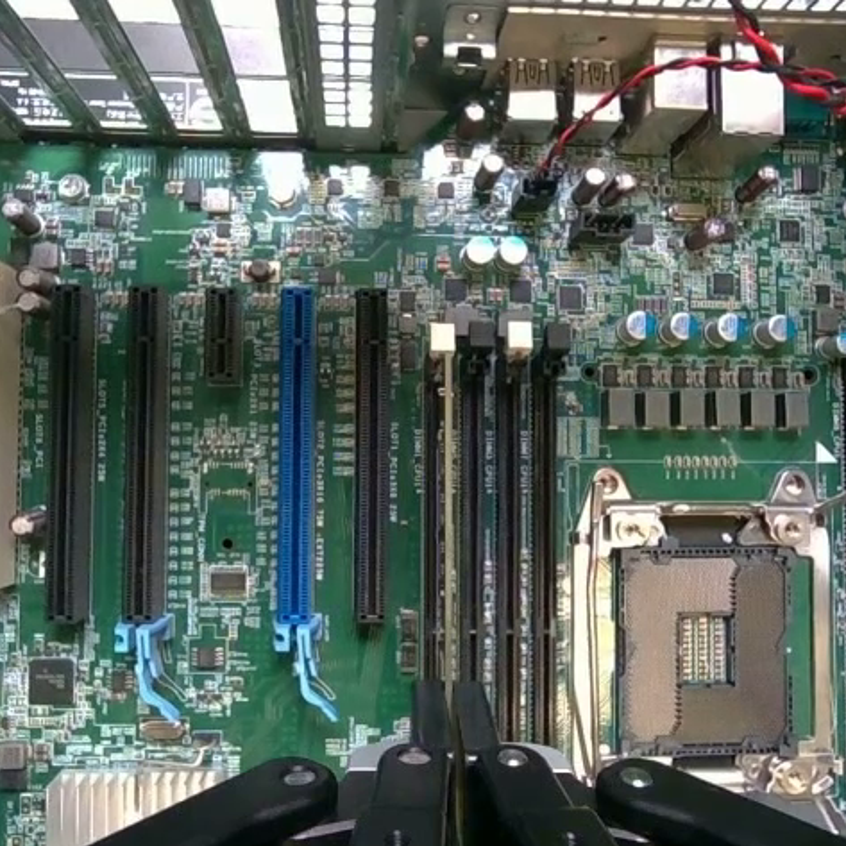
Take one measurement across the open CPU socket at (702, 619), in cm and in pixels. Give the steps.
True size ≈ 7.5 cm
Edges: (702, 503), (702, 768)
Apparent size = 768 - 503 = 265 px
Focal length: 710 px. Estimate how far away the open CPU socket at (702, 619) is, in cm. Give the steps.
Distance from the camera = focal length × true size / apparent size = 710 × 7.5 / 265 = 20.1 cm
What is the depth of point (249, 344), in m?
0.199
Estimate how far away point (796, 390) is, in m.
0.203
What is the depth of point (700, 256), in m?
0.208
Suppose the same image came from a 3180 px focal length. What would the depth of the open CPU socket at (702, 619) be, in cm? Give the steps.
Distance from the camera = focal length × true size / apparent size = 3180 × 7.5 / 265 = 90.0 cm
